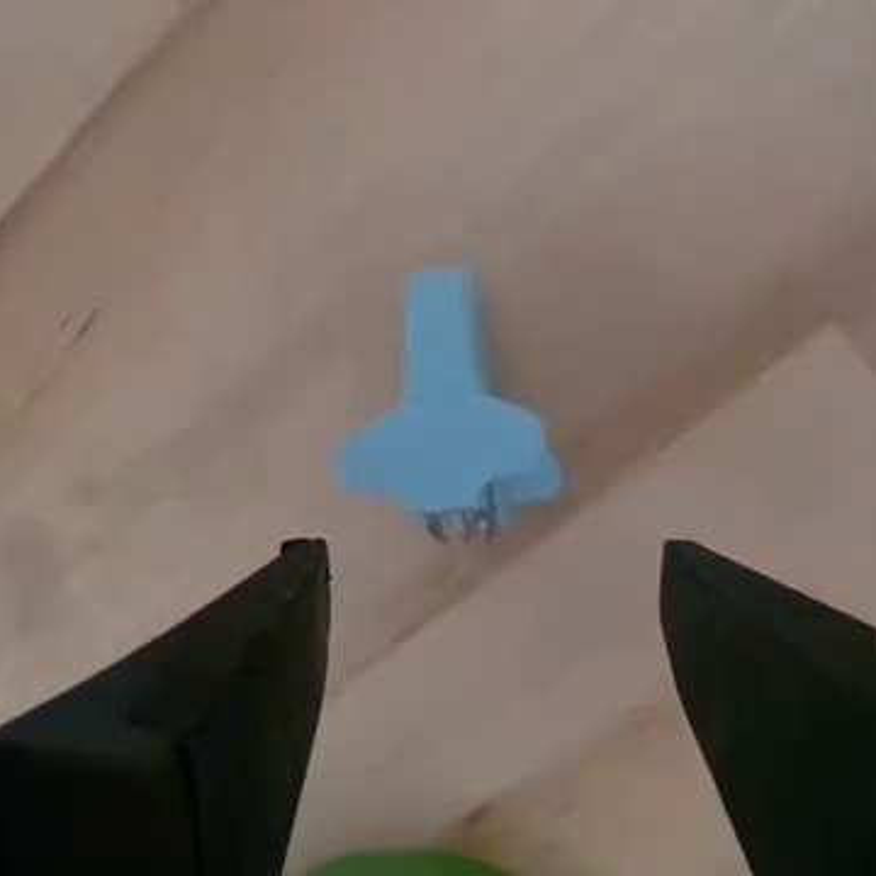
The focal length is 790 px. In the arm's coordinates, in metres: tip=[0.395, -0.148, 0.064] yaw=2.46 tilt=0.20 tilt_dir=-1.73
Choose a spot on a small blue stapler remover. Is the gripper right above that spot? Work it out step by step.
Small blue stapler remover: pixel (448, 417)
Spot straight below the gripper: (507, 475)
Error right in the picture ≈ -0.009 m
Error up in the picture ≈ 0.020 m
Picture right, in the arm's axes = (cos(yaw), sin(yaw)) = (cos(2.46), sin(2.46)) = (-0.777, 0.630)
Picture up, in the arm's axes = (-sin(yaw), cos(yaw)) = (-0.630, -0.777)
Move = error right × picture right + error up × picture up = -0.009 × (-0.777, 0.630) + 0.020 × (-0.630, -0.777) = (-0.006, -0.021) m
Target = tip + move = (0.395, -0.148) + (-0.006, -0.021) = (0.389, -0.169) m
Distance to move = √((-0.006)² + (-0.021)²) = 0.022 m
Lined up (within 0.02 m)? 0.022 ≥ 0.02, so no
